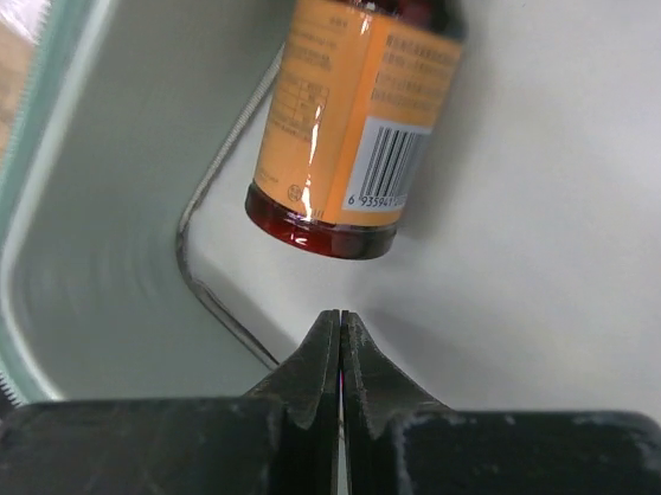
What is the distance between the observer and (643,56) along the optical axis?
0.385ft

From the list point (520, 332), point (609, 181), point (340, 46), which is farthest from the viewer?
point (520, 332)

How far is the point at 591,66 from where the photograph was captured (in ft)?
0.401

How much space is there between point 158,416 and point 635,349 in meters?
0.147

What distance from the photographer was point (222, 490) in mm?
30

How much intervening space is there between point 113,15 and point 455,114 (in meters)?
0.092

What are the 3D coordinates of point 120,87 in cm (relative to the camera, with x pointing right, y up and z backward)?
(-4.8, 3.6, -10.8)

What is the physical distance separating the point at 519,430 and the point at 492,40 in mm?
125

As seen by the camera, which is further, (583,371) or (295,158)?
(583,371)

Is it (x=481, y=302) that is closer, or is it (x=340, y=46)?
(x=340, y=46)

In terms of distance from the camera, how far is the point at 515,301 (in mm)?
145

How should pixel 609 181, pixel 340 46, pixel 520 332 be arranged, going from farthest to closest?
pixel 520 332 > pixel 609 181 > pixel 340 46

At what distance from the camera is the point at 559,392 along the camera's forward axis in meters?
0.147

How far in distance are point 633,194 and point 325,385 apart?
102mm

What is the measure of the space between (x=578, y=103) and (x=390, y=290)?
0.080 m

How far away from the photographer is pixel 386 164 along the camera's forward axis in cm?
11.4

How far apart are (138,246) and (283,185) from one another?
76 mm

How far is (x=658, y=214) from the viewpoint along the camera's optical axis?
124mm

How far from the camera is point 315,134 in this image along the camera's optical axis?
110mm

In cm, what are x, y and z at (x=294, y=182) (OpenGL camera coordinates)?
(-0.9, 1.6, -11.5)

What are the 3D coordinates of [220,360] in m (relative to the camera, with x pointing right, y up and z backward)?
(-0.041, -0.042, -0.172)

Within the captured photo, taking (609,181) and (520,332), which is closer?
(609,181)

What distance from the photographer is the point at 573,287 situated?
13.7 centimetres
